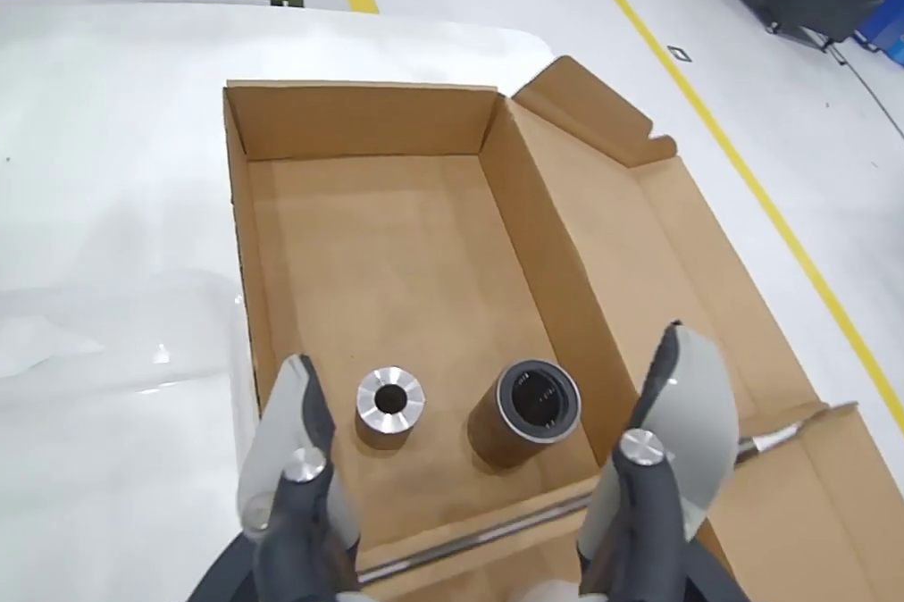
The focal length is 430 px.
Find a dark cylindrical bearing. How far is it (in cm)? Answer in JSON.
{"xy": [531, 405], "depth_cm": 25.8}
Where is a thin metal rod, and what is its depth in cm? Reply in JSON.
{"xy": [567, 506], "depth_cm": 22.9}
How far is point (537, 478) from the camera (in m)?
0.296
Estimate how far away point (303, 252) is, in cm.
32.1
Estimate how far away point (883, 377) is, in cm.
147.9
